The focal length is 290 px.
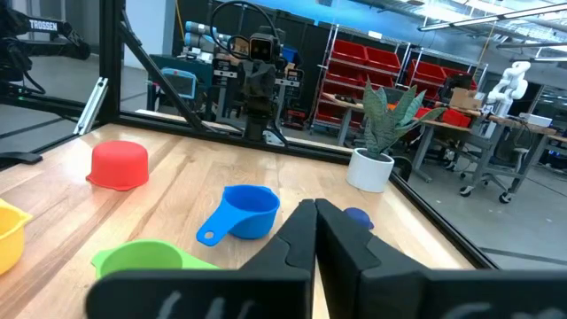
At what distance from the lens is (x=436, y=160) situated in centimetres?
407.0

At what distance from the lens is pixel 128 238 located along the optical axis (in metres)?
0.340

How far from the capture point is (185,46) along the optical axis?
257.8 cm

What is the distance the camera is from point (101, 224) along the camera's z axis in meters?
0.351

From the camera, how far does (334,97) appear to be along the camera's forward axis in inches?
126.31

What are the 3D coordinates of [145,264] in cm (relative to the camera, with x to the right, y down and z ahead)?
(-13.6, 10.2, 27.9)

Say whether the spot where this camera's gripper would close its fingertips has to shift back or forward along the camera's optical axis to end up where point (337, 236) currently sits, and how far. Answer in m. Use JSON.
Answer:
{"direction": "back", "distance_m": 0.035}

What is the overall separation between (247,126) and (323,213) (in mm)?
664

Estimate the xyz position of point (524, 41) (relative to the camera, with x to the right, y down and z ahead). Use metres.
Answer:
(3.627, -1.813, 4.284)

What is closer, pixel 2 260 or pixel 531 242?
pixel 2 260

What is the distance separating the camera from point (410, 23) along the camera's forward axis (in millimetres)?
4221

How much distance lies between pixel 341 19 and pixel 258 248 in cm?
442.3

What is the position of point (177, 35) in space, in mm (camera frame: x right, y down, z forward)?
(-1371, -1607, 3655)

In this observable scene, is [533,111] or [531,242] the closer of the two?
[531,242]

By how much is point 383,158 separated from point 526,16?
14.695ft

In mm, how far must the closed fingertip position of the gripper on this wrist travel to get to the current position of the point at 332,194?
490

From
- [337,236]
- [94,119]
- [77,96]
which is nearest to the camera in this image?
[337,236]

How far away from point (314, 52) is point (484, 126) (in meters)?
2.161

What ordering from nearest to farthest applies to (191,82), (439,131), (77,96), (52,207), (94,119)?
1. (52,207)
2. (94,119)
3. (191,82)
4. (77,96)
5. (439,131)

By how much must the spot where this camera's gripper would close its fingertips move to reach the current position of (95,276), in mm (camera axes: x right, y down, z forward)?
(-198, 95, 171)

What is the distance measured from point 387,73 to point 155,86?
268.4cm

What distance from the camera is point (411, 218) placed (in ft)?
1.838

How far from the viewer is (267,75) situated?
1.758 ft

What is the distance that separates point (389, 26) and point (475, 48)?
140.0 centimetres

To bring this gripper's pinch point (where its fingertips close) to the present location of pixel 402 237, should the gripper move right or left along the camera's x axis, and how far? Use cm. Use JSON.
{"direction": "right", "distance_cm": 19.1}

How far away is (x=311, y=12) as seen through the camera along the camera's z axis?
13.352 ft

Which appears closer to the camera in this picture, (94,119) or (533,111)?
(94,119)
